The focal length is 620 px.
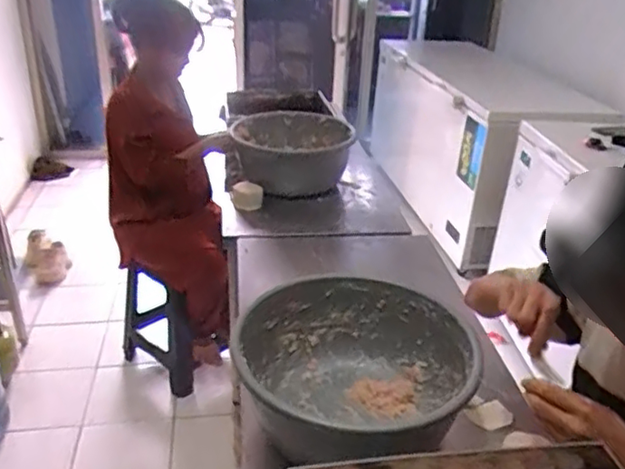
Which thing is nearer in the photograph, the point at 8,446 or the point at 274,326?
the point at 274,326

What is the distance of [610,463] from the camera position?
760mm

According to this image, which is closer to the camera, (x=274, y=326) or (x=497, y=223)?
(x=274, y=326)

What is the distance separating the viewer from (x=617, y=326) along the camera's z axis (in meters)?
0.940

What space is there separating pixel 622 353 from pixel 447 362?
0.282 metres

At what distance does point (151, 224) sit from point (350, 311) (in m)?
1.082

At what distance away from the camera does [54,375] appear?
2328 millimetres

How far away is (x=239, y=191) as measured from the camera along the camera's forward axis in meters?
1.806

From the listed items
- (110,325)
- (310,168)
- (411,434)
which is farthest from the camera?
(110,325)

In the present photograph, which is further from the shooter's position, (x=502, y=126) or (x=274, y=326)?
(x=502, y=126)

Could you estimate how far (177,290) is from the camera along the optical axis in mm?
2157

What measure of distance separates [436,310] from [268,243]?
614 millimetres

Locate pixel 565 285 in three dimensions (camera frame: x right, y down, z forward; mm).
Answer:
(422, 85, 1032)

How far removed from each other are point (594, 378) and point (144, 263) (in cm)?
154.9

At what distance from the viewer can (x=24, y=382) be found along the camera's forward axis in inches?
89.50

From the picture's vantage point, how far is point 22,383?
7.426 feet

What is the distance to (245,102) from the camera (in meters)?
2.548

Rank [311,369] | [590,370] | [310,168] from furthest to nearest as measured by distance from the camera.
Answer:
1. [310,168]
2. [311,369]
3. [590,370]

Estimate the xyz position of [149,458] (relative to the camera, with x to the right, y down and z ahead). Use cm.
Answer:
(-52.5, 72.4, 199.8)

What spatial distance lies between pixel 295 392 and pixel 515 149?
5.990 ft

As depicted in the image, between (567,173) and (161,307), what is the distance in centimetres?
164.0

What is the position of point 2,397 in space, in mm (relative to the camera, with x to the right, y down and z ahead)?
(-992, 523, 1979)

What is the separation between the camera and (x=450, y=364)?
108.6 cm
